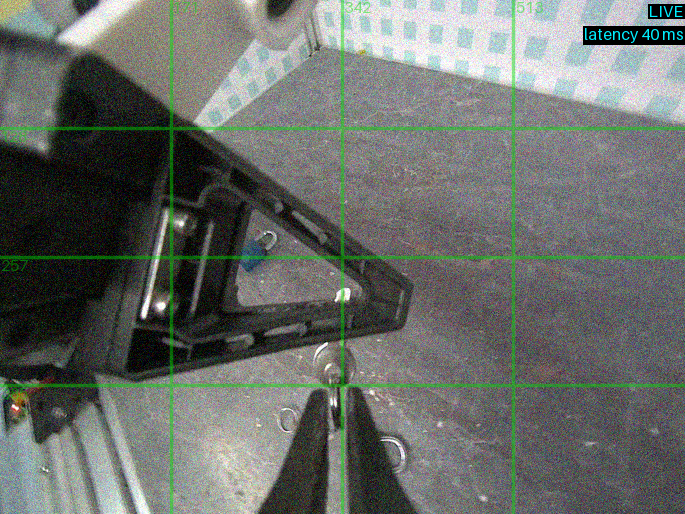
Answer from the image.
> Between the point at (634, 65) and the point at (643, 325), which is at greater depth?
The point at (634, 65)
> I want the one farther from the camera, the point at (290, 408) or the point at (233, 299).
The point at (290, 408)
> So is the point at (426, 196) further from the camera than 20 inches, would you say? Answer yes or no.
No
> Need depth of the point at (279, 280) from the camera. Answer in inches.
14.9 inches
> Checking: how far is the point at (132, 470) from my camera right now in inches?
11.7 inches
